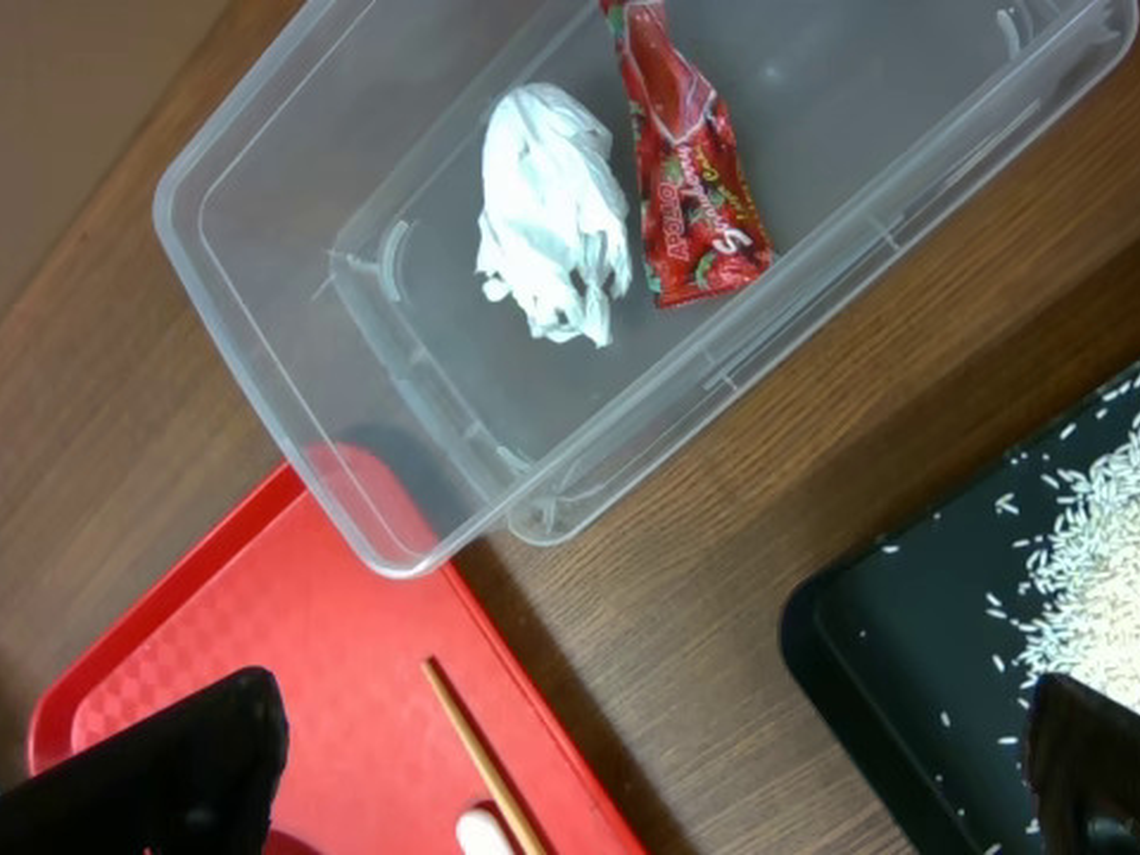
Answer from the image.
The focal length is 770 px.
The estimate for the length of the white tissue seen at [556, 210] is 10 cm.
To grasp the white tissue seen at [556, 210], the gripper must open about 6 cm.
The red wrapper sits 31 cm from the camera.
